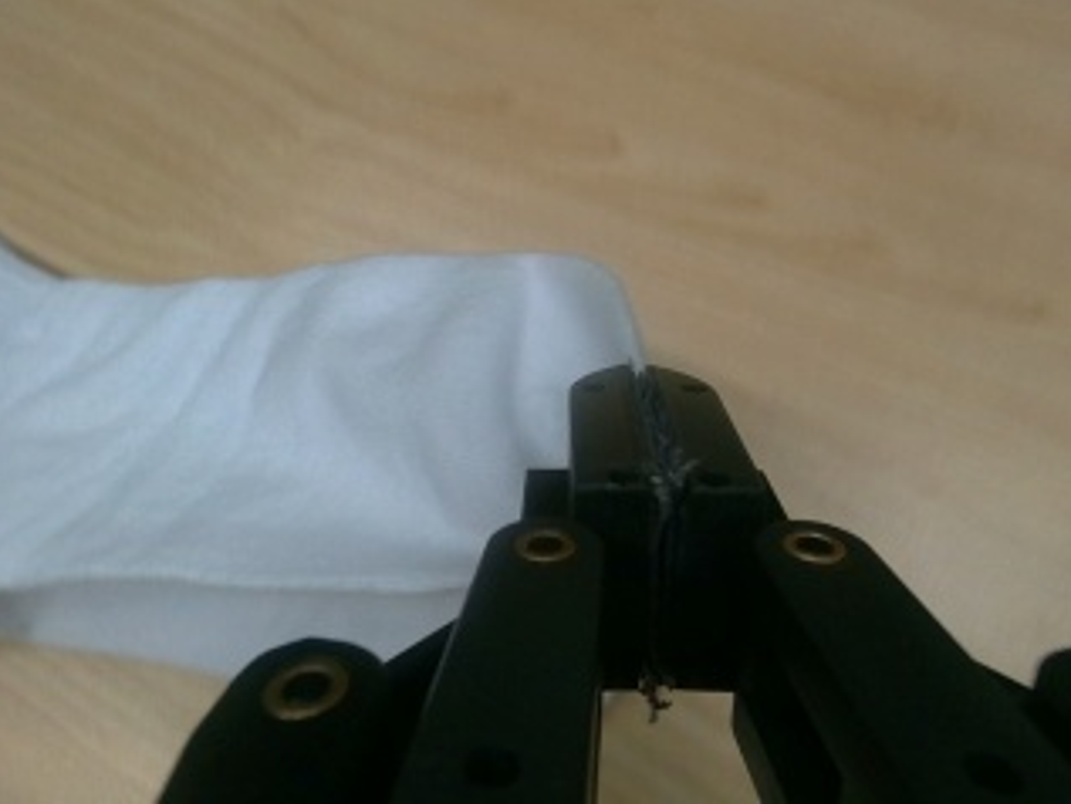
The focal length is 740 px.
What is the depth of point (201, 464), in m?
0.191
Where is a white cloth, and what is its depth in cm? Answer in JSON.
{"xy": [187, 474], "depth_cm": 19.0}
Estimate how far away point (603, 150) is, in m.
0.239
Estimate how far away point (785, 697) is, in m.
0.069
